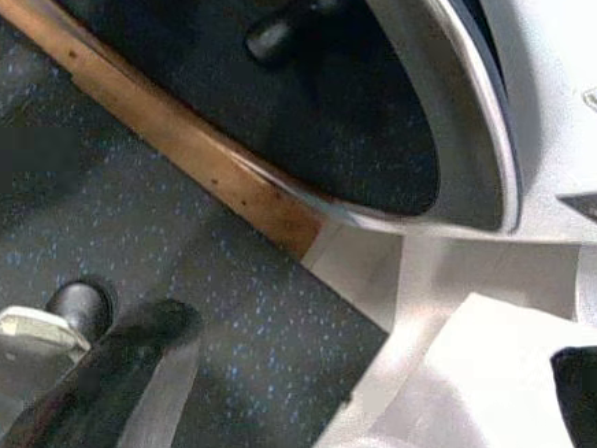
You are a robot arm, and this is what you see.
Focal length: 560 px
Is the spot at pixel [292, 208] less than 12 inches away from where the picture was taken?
no
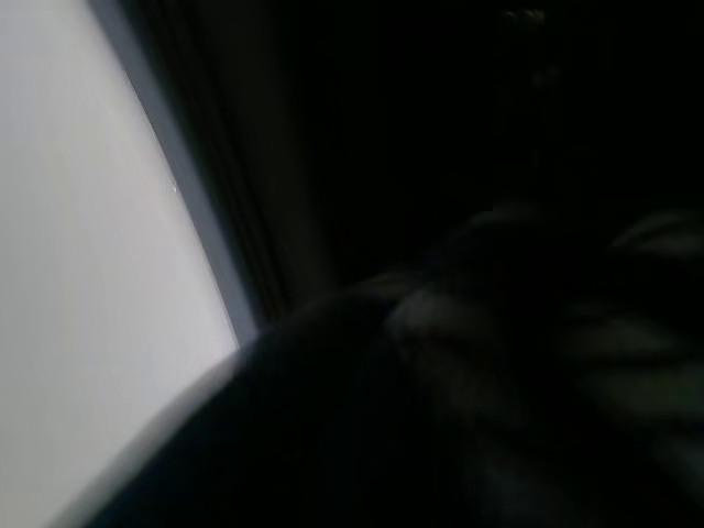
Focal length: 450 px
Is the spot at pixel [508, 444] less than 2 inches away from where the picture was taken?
no
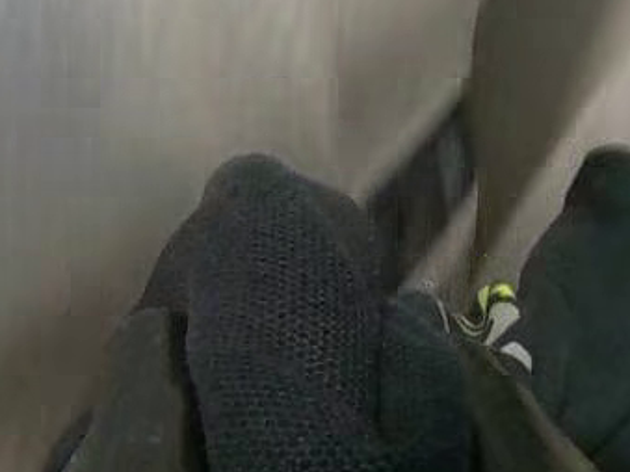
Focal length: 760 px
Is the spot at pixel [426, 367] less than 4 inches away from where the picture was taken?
yes
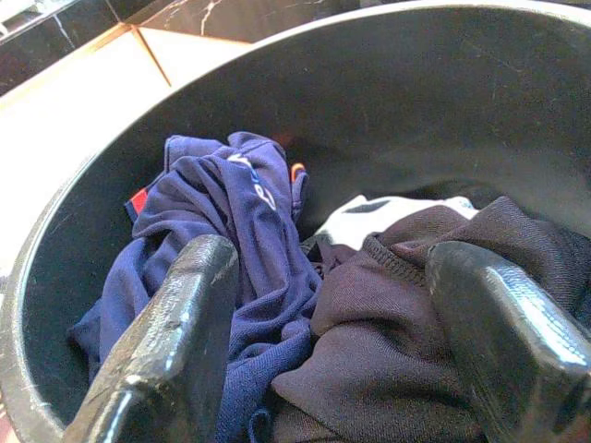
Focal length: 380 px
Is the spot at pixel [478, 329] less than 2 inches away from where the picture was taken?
no
